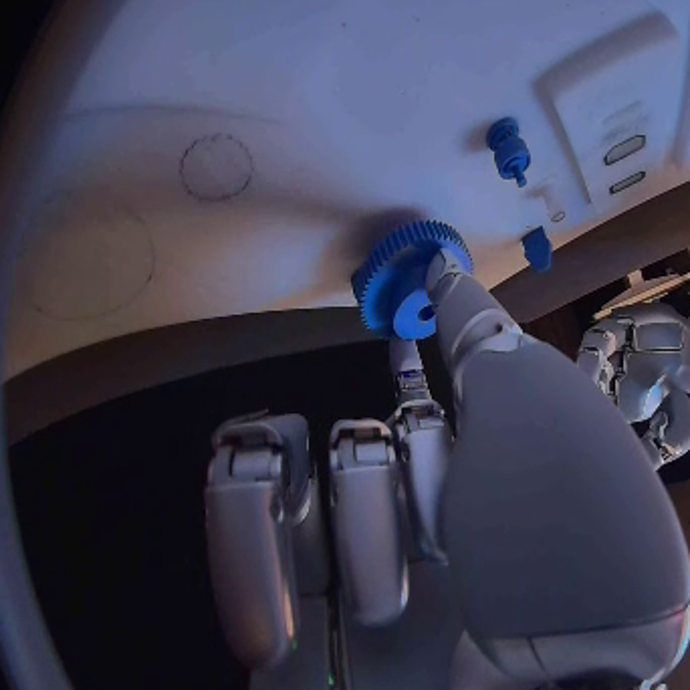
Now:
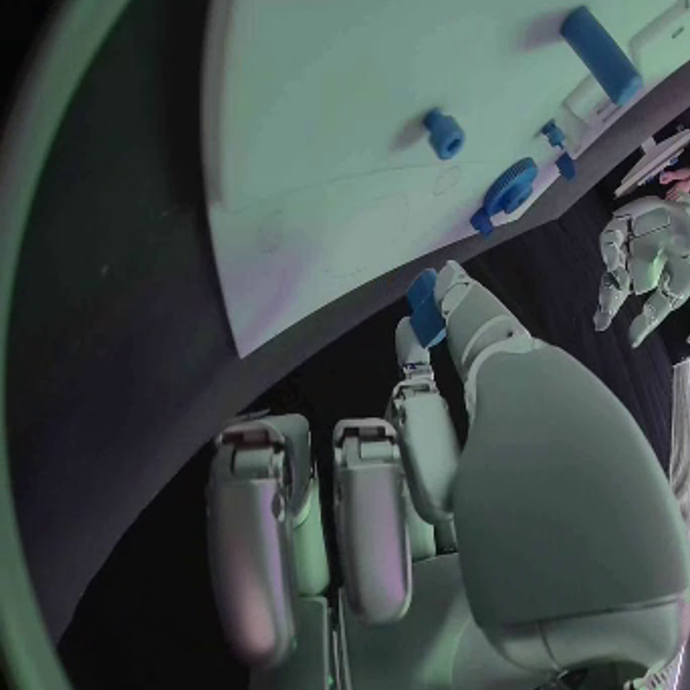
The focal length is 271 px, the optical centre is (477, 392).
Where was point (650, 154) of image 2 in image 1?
[636, 288]
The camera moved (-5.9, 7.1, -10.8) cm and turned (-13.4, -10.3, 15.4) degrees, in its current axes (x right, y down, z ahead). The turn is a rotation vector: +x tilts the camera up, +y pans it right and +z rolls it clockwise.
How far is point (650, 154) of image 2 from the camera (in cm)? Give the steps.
Match in image 1: (636, 288)
Lens distortion: too large to triangulate
Depth by eye ≈ 110.7 cm
